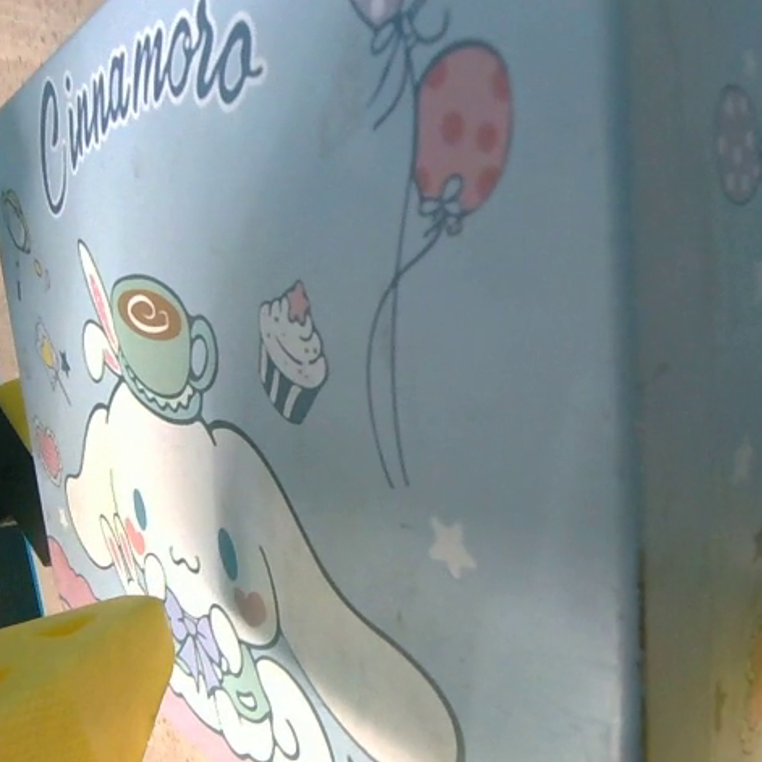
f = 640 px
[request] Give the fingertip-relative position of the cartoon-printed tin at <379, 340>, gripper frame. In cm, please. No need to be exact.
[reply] Left: 1 cm, up: 5 cm, back: 1 cm
